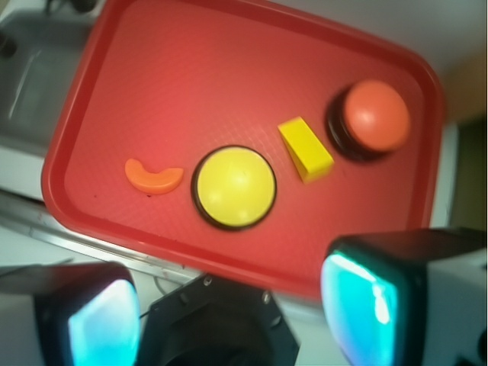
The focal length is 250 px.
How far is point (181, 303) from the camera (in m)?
0.238
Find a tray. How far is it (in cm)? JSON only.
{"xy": [229, 45], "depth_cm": 27.9}
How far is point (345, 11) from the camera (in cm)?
28.5
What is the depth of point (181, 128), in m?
0.267
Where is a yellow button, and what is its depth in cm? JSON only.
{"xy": [233, 187], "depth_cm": 22.8}
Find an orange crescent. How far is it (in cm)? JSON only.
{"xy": [153, 176], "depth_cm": 24.9}
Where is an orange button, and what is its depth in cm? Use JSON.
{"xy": [374, 116], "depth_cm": 23.6}
